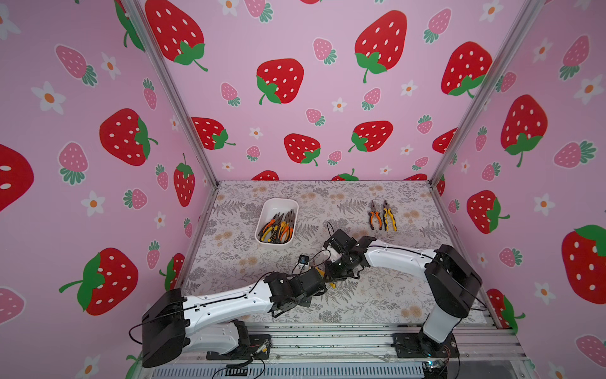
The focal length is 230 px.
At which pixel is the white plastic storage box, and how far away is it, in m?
(270, 207), 1.079 m
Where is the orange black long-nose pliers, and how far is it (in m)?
(374, 212), 1.094 m
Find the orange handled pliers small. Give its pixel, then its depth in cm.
(289, 228), 101.0 cm
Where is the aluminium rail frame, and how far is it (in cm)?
(347, 351), 74.6 cm
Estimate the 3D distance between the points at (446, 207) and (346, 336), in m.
0.808
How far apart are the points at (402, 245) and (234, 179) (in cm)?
90.2
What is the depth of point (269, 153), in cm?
114.3
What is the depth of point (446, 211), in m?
1.172
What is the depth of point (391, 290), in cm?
87.3
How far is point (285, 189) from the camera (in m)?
1.209
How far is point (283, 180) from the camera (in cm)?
124.2
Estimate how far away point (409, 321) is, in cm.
80.4
